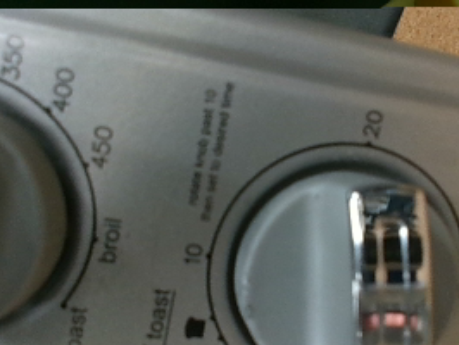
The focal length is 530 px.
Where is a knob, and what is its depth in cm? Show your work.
Pixel: (18, 214)
Endpoints: (17, 119), (17, 309)
Apparent size = 309 − 119 = 190 px
Real size ≈ 2.8 cm
Distance from the camera = focal length × real size / apparent size = 530 × 2.8 / 190 = 7.8 cm
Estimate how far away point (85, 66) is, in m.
0.08
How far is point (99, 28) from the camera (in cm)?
7.7
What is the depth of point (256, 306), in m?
0.08
